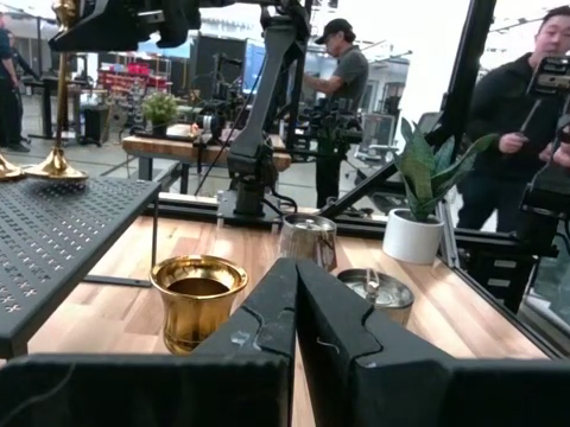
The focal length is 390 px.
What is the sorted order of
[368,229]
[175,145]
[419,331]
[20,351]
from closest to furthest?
1. [20,351]
2. [419,331]
3. [368,229]
4. [175,145]

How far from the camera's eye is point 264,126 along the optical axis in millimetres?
721

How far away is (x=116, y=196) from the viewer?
1.280 feet

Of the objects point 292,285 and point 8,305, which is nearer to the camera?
point 292,285

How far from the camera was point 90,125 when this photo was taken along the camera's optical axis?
12.896 feet

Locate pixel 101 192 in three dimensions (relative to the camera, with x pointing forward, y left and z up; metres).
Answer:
(0.397, 0.196, 0.022)

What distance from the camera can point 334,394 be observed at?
0.231ft

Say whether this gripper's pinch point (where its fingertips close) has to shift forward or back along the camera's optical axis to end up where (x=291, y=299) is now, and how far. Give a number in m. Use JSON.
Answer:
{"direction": "back", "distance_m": 0.030}

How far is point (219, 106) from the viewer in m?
1.92

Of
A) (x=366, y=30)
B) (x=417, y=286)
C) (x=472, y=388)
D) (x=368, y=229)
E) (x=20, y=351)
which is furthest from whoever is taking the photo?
(x=366, y=30)

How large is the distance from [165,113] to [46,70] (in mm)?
2798

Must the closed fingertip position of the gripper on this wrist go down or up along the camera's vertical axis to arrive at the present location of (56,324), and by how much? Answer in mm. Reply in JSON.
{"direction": "down", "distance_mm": 96}

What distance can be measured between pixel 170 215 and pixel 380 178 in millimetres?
431

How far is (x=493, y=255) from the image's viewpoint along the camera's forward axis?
2.713 ft

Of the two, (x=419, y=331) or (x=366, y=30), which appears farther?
(x=366, y=30)

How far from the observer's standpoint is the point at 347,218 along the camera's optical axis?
2.772 ft

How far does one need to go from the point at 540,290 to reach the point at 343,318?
283.7 centimetres

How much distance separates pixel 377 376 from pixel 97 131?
4.45 m

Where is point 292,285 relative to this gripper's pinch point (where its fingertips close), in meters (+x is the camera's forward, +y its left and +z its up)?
(-0.022, 0.001, 0.004)

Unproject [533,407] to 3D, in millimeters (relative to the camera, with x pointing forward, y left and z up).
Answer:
(38, -24, -19)

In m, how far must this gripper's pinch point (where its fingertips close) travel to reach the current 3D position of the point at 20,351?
0.15

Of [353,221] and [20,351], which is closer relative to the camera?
[20,351]

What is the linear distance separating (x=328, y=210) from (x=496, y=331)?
37.5 centimetres

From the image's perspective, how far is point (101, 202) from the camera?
1.203 feet

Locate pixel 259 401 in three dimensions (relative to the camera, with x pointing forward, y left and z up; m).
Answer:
(0.036, 0.002, -0.018)

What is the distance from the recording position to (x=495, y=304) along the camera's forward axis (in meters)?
0.59

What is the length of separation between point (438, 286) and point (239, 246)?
33.4cm
